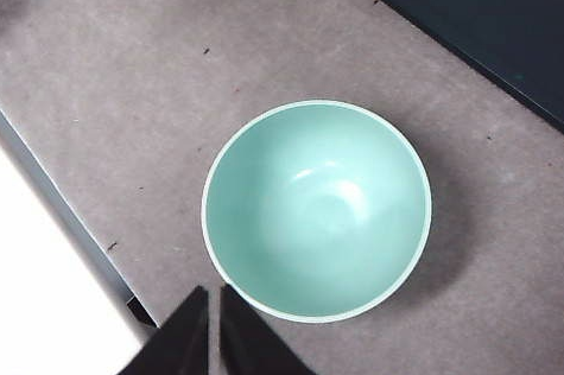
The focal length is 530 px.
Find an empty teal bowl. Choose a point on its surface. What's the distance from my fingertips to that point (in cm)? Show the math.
Where the fingertips would meet: pixel (215, 304), depth: about 12.3 cm
Empty teal bowl: pixel (317, 210), depth: about 32.8 cm
Ahead = object depth - fingertip depth = 32.8 - 12.3 = 20.5 cm
Right of the fingertips: about 6.4 cm
Down from the fingertips: about -0.8 cm
Distance = sqrt(ahead^2 + right^2 + down^2) = sqrt(20.5^2 + 6.4^2 + (-0.8)^2) = 21.5 cm
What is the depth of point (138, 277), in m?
0.357
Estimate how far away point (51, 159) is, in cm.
40.7
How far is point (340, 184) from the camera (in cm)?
32.5
